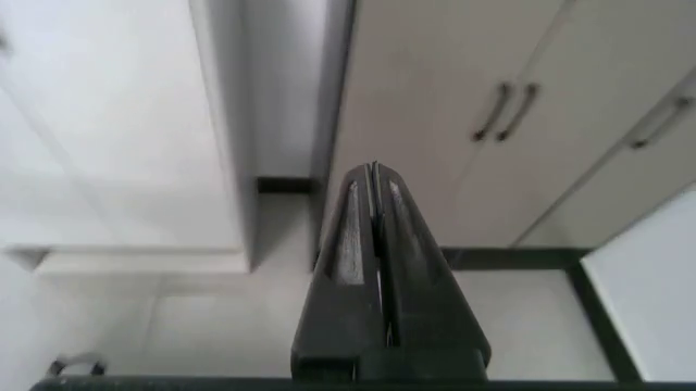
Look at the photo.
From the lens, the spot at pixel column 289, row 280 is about 98 centimeters away.
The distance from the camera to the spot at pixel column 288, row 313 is 94 centimeters.
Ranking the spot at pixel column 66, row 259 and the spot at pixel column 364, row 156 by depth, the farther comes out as the spot at pixel column 66, row 259.
